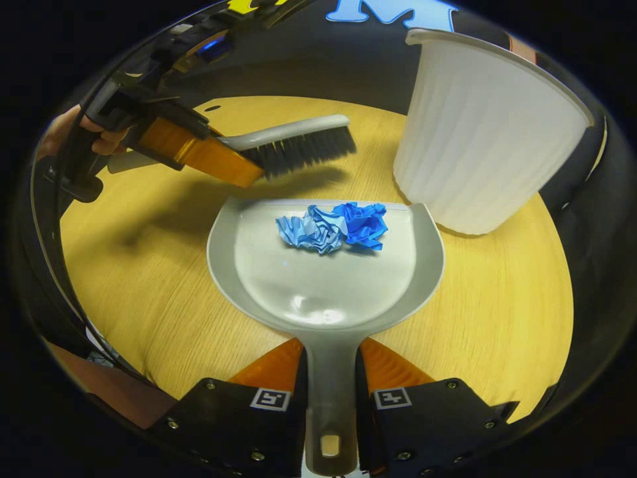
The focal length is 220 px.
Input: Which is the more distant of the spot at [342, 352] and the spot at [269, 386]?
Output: the spot at [342, 352]
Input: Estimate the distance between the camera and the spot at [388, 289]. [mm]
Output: 174 millimeters
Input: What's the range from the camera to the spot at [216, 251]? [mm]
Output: 164 millimeters
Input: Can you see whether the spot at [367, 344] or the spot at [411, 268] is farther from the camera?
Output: the spot at [411, 268]
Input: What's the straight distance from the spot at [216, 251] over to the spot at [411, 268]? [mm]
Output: 175 millimeters
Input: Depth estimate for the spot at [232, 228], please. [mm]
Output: 197 millimeters
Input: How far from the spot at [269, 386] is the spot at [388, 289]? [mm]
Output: 133 millimeters
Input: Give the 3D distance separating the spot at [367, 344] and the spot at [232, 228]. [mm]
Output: 165 millimeters
